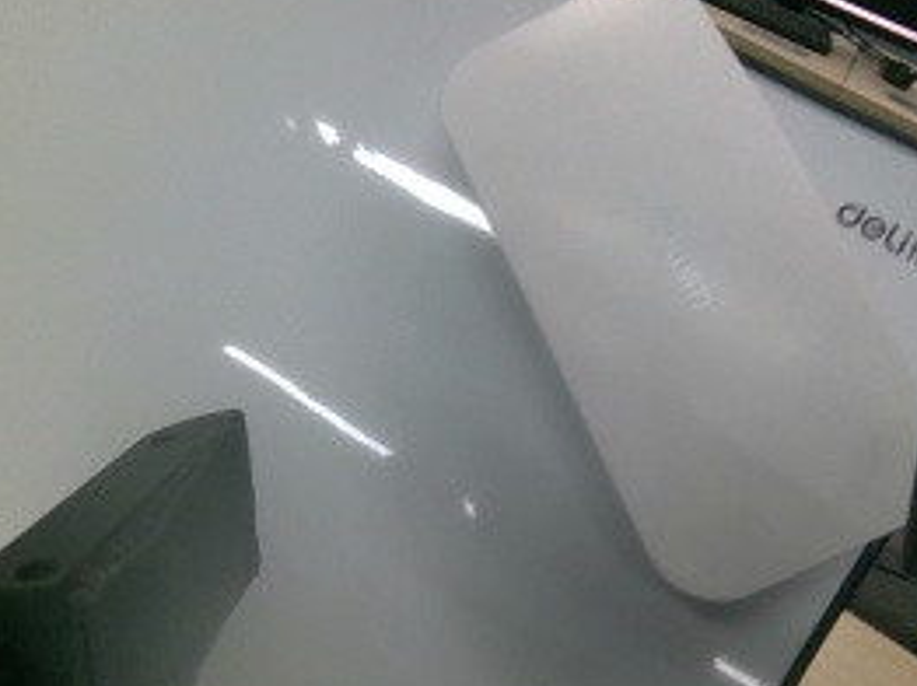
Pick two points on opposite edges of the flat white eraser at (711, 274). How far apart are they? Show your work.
Real span ≈ 6.3 cm
Edge pixels: (554, 353), (827, 217)
Span in pixels = √((827 - 554)² + (353 - 217)²) = 305 px
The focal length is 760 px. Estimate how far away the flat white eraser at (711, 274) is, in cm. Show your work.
Distance = focal length · real span / span in pixels = 760 · 6.3 / 305 = 15.7 cm
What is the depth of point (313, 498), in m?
0.183
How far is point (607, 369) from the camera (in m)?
0.160
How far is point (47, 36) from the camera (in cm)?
21.3
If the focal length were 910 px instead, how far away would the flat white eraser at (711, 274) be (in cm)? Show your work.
Distance = focal length · real span / span in pixels = 910 · 6.3 / 305 = 18.8 cm
